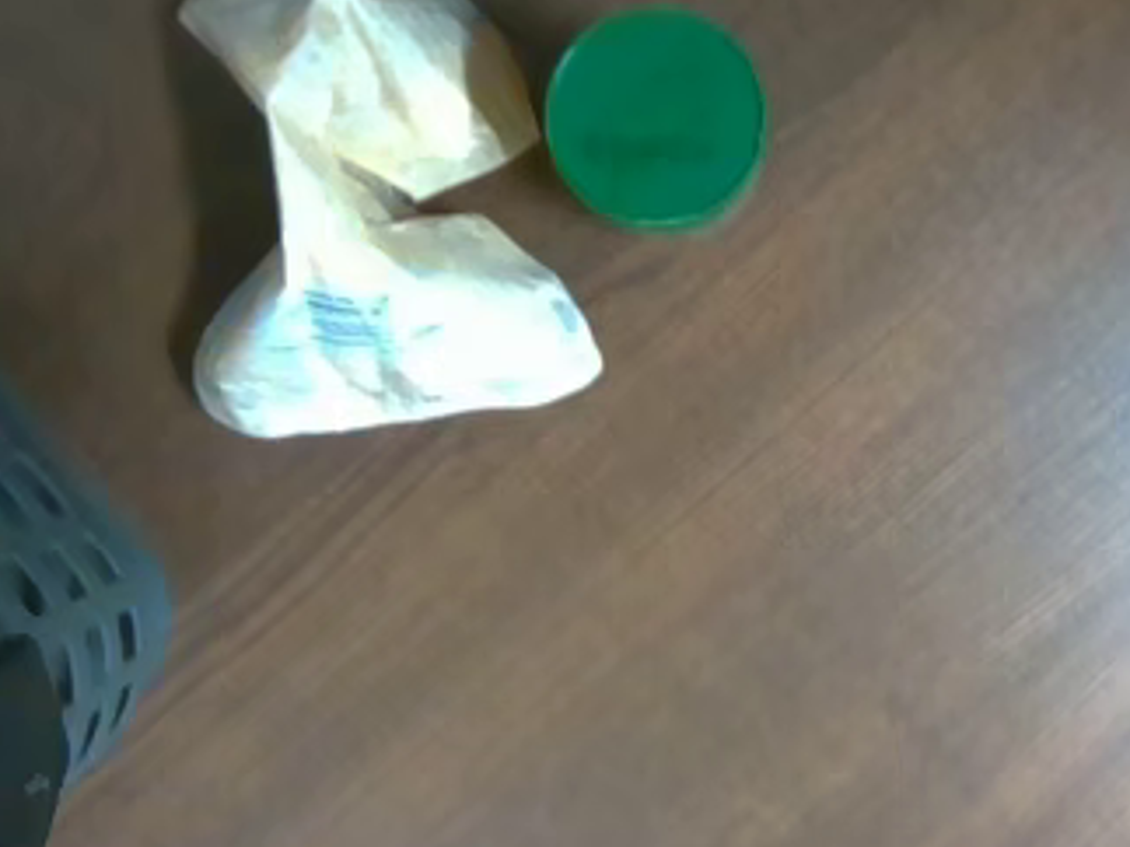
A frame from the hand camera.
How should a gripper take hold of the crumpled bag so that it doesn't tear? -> Gently, with a light grip
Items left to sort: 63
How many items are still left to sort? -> 63 items
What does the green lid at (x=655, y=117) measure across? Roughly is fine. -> 66 millimetres
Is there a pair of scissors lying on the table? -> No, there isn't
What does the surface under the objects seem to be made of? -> It seems to be made of wood or a wood-look laminate.
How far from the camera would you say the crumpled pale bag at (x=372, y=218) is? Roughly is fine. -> 371 millimetres
